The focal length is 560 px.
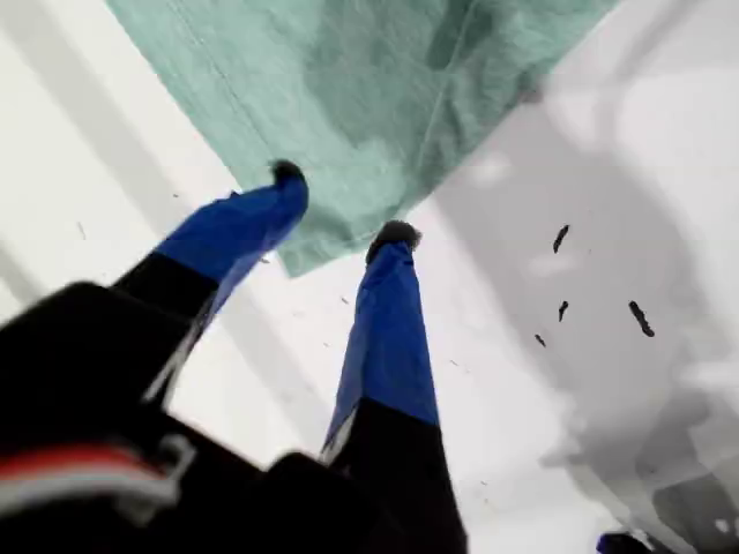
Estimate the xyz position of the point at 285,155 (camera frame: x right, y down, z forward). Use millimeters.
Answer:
(-31, -49, 224)

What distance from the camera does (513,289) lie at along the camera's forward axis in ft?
0.712

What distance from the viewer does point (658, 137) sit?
16.8 cm

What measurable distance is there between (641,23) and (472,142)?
0.058m

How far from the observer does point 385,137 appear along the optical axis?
203 mm

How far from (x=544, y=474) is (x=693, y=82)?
0.183 meters

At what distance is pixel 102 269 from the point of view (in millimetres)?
313

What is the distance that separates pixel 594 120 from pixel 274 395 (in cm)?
22.0

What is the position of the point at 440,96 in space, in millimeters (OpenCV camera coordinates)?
(25, -60, 187)

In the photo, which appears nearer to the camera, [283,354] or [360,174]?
[360,174]

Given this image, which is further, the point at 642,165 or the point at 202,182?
the point at 202,182

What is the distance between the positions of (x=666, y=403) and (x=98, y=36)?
26.4 centimetres

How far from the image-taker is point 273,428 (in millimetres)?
336

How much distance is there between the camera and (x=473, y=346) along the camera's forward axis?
241mm

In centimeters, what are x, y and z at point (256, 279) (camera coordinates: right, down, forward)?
(-5.2, 0.1, 27.1)

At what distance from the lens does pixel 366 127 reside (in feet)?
0.667

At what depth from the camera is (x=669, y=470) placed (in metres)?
0.235

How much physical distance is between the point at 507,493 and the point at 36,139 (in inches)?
11.33

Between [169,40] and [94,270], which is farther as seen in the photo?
[94,270]

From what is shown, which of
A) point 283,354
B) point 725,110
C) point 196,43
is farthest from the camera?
point 283,354

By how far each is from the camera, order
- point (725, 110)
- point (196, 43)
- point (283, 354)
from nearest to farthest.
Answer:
point (725, 110)
point (196, 43)
point (283, 354)

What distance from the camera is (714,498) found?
0.234 meters

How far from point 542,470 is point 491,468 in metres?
0.025
